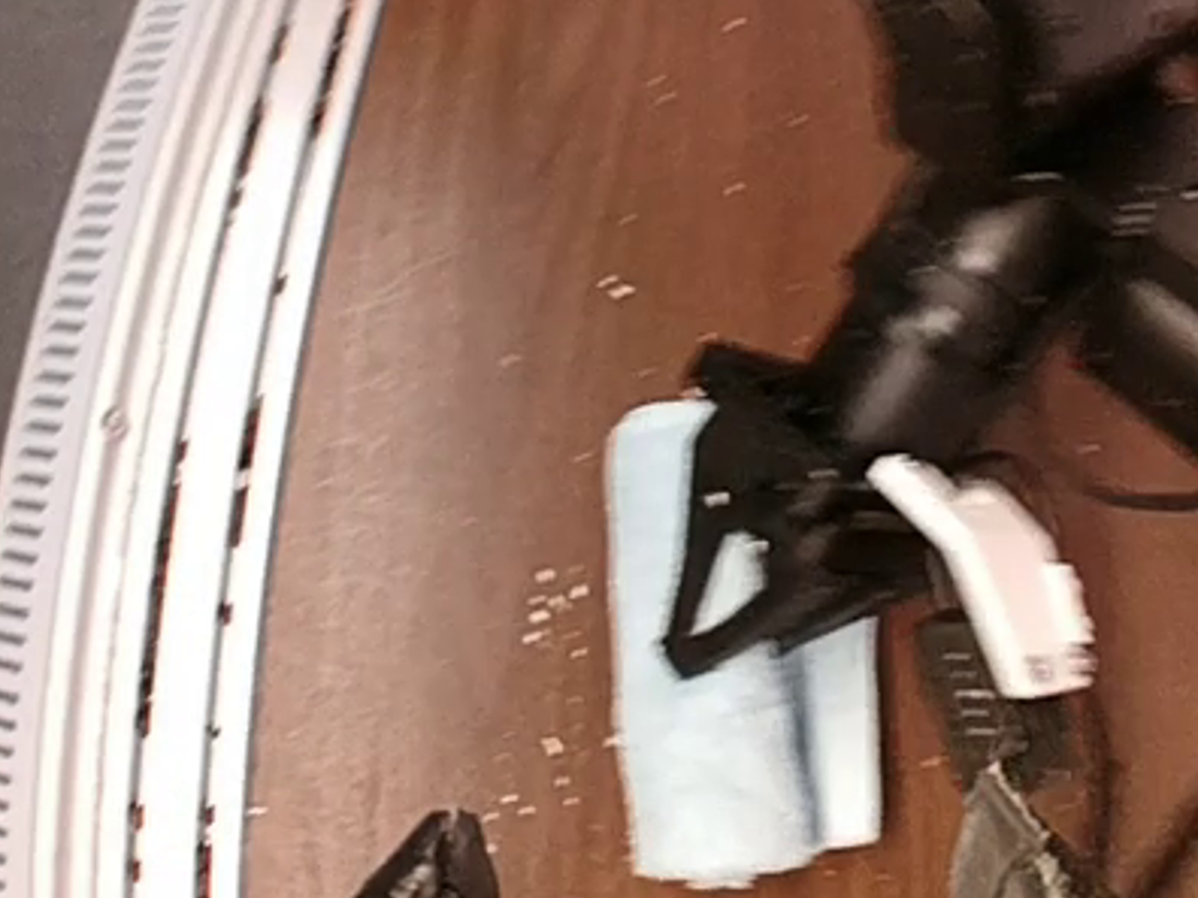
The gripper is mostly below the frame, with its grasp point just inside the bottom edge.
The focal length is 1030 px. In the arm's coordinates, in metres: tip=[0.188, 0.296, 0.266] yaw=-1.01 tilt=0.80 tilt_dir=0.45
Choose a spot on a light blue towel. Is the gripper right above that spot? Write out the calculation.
Light blue towel: pixel (751, 760)
Spot straight below the gripper: (651, 759)
Offset right in the picture ≈ 0.031 m
Offset up in the picture ≈ 0.000 m
Picture right, in the arm's axes = (cos(yaw), sin(yaw)) = (cos(-1.01), sin(-1.01)) = (0.532, -0.847)
Picture up, in the arm's axes = (-sin(yaw), cos(yaw)) = (0.847, 0.532)
Move = offset right * picture right + offset up * picture up = 0.031 * (0.532, -0.847) + 0.000 * (0.847, 0.532) = (0.016, -0.026) m
Goal = tip + move = (0.188, 0.296) + (0.016, -0.026) = (0.204, 0.270) m
Distance to move = sqrt(0.016^2 + (-0.026)^2) = 0.031 m
Lined up (within 0.02 m)? 0.031 >= 0.02, so no
